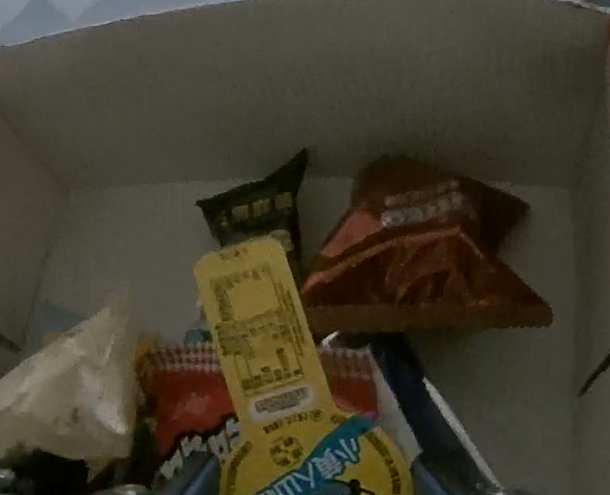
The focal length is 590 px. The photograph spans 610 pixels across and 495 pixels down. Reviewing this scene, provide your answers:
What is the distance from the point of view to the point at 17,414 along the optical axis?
0.17 metres

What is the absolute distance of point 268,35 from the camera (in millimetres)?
204

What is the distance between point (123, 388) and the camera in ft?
0.60

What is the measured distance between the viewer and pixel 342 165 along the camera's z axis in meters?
0.26

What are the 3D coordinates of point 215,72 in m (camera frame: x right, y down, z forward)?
(-0.035, -0.069, 0.225)

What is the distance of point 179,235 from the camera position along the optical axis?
0.29 metres

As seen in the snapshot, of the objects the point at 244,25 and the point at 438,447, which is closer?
the point at 438,447

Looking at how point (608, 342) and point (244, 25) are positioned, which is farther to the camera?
point (244, 25)

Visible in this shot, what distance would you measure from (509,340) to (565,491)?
67 millimetres

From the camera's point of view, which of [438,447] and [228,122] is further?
[228,122]

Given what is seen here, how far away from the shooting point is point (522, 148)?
0.23m

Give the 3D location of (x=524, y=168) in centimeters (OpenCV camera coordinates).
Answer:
(9.3, -3.6, 24.1)

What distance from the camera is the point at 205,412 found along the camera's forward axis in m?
0.20

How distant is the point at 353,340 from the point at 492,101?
10.2cm

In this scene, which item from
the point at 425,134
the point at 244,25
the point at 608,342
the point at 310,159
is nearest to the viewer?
the point at 608,342

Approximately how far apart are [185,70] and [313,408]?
0.15 metres

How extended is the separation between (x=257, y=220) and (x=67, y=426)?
0.375 ft

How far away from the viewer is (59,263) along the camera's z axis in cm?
30.0

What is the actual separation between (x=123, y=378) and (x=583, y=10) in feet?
0.64

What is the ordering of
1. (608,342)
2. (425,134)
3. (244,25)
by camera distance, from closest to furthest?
(608,342), (244,25), (425,134)

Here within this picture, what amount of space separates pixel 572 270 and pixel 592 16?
11.3 cm

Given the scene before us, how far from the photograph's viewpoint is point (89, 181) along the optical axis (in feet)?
1.01

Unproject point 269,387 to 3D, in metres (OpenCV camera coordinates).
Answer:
(-0.009, 0.034, 0.142)
